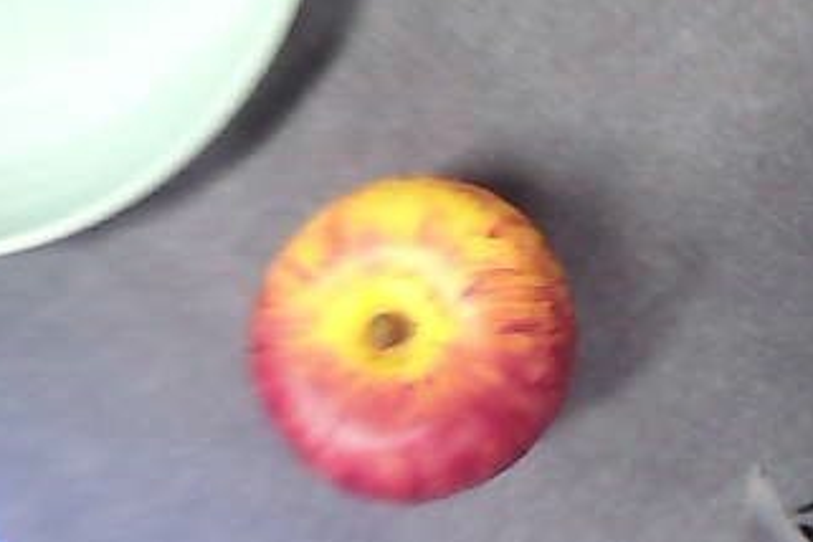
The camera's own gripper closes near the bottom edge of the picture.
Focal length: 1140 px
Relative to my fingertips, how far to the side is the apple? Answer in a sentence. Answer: In the left-right direction, the apple is displaced from the claw by 0.9 cm to the right.
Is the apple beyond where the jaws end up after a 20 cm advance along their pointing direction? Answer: No.
